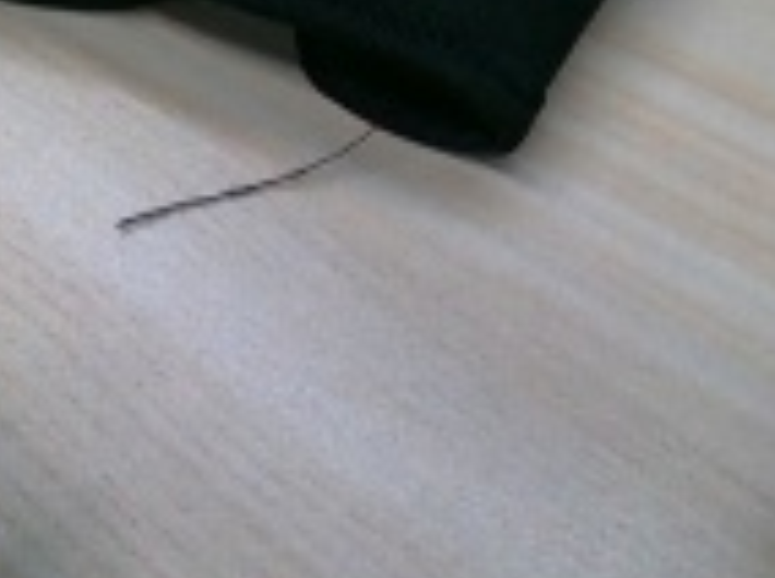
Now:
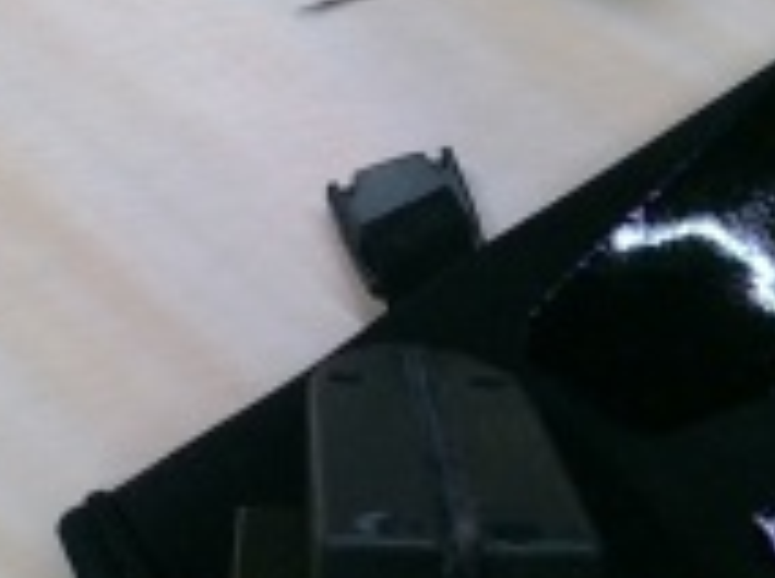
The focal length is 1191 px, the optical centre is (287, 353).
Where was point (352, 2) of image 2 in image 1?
[169, 216]
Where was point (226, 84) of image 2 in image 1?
[22, 309]
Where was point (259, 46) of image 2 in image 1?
[61, 267]
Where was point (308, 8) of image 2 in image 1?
[121, 223]
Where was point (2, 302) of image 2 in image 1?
out of view
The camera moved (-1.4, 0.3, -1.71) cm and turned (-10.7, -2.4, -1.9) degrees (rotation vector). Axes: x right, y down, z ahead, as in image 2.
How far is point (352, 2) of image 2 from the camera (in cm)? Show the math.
Match in image 1: (169, 216)
Lens distortion: small
Corrected for the turn = (169, 216) rotated by (10.7, 2.4, 1.9) degrees = (224, -19)
Disparity in x = 224 - 352 = -128 px
Pixels from centre = 224 - 287 = -63 px
Depth = (focal length × move right - pixels from centre × move ahead) / disparity = (1191 × (-1.4) - (-63) × (-1.71)) / (-128) = (-1667.4 - 107.73) / (-128) = -1775.13 / (-128) = 13.9 cm
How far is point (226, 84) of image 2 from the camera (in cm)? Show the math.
Match in image 1: (22, 309)
Lens distortion: small
Corrected for the turn = (22, 309) rotated by (10.7, 2.4, 1.9) degrees = (73, 75)
Disparity in x = 73 - 226 = -153 px
Pixels from centre = 73 - 287 = -214 px
Depth = (focal length × move right - pixels from centre × move ahead) / disparity = (1191 × (-1.4) - (-214) × (-1.71)) / (-153) = (-1667.4 - 365.94) / (-153) = -2033.34 / (-153) = 13.3 cm
